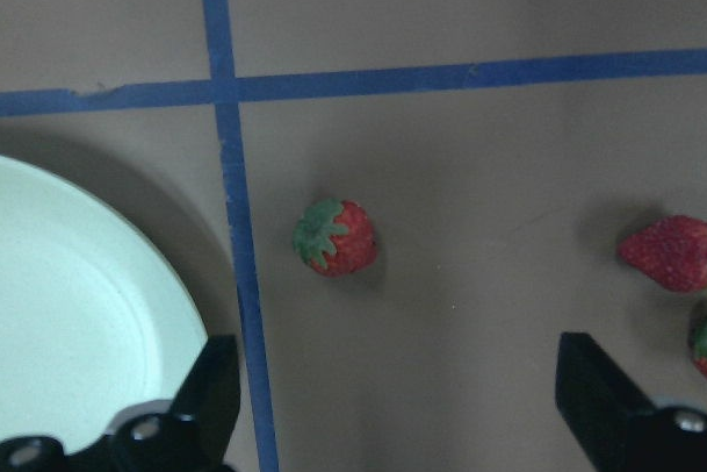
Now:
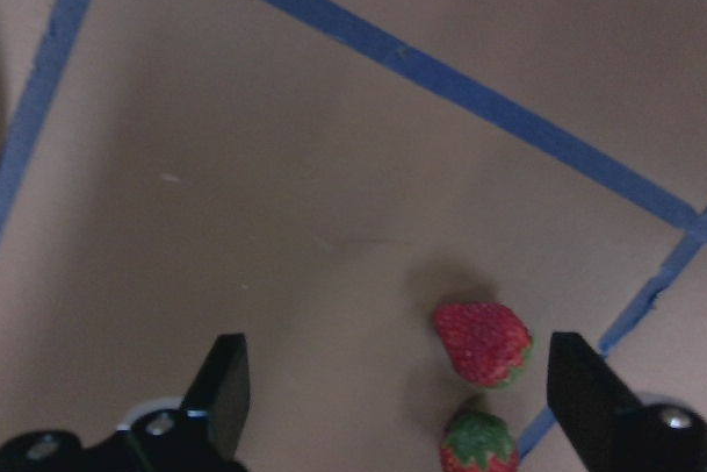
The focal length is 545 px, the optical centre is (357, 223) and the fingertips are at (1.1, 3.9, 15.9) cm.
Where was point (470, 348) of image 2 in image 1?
[669, 264]
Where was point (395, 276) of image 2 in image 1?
[567, 239]
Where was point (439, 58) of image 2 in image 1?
[504, 59]
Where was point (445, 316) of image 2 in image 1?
[630, 249]
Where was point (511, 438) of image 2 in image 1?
out of view
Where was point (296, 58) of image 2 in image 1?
[399, 121]
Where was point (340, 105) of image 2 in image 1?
[449, 135]
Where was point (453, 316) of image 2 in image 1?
[637, 246]
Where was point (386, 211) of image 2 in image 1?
[530, 192]
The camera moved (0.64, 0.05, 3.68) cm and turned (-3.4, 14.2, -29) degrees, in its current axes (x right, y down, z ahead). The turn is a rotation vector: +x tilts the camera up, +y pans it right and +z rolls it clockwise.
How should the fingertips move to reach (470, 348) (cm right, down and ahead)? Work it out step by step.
In image 1: (669, 264)
Lens distortion: small
Without the rotation = (669, 264) rotated by (3.4, -14.2, 29) degrees = (468, 330)
Shift in y = 330 - 348 = -18 px
Pixels from centre = 330 - 223 = 107 px
Depth = (focal length × move down - pixels from centre × move ahead) / shift = (545 × 0.05 - 107 × 3.68) / (-18) = (27.25 - 393.76) / (-18) = -366.51 / (-18) = 20.4 cm
Right of the camera = (x - centre x) × depth / focal length = (470 - 357) × 20.4 / 545 = 4.2 cm
Down from the camera = (y - centre y) × depth / focal length = (348 - 223) × 20.4 / 545 = 4.7 cm
From the fingertips = (right, down, depth) - fingertips = (4.2, 4.7, 20.4) - (1.1, 3.9, 15.9) = (3.1, 0.8, 4.5) cm
Between the fingers? no
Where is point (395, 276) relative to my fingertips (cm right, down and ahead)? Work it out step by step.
In image 1: (567, 239)
Lens distortion: small
Without the rotation = (567, 239) rotated by (3.4, -14.2, 29) degrees = (404, 269)
Shift in x = 404 - 395 = 9 px, too small to triangulate
Depth ≈ 21.0 cm
Right of the camera = (x - centre x) × depth / focal length = (395 - 357) × 21.0 / 545 = 1.5 cm
Down from the camera = (y - centre y) × depth / focal length = (276 - 223) × 21.0 / 545 = 2.0 cm
From the fingertips = (right, down, depth) - fingertips = (1.5, 2.0, 21.0) - (1.1, 3.9, 15.9) = (0.4, -1.9, 5.1) cm
Between the fingers? no
